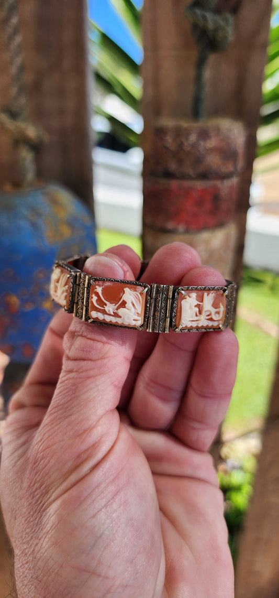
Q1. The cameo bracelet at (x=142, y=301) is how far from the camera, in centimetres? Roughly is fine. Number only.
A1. 19

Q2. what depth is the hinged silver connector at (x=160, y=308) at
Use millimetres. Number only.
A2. 196

